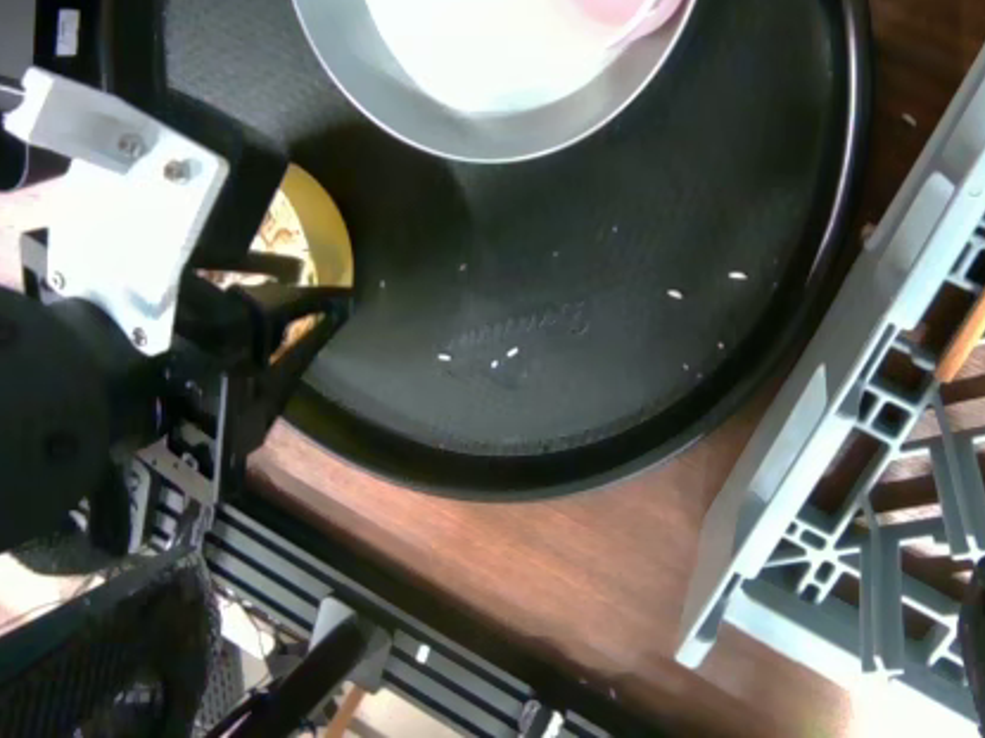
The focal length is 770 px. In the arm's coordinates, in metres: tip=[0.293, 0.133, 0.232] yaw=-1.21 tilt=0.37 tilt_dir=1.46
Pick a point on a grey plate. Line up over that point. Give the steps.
Grey plate: pixel (513, 136)
Going straight down, the gripper lands at: (771, 249)
Error right in the image ≈ -0.110 m
Error up in the image ≈ 0.044 m
Image right, in the arm's axes = (cos(yaw), sin(yaw)) = (cos(-1.21), sin(-1.21)) = (0.353, -0.936)
Image up, in the arm's axes = (-sin(yaw), cos(yaw)) = (0.936, 0.353)
Move = error right × image right + error up × image up = -0.110 × (0.353, -0.936) + 0.044 × (0.936, 0.353) = (0.002, 0.118) m
Goal = tip + move = (0.293, 0.133) + (0.002, 0.118) = (0.295, 0.251) m
Distance to move = √(0.002² + 0.118²) = 0.118 m
Lined up to begin with (within 0.02 m)? 0.118 ≥ 0.02, so no
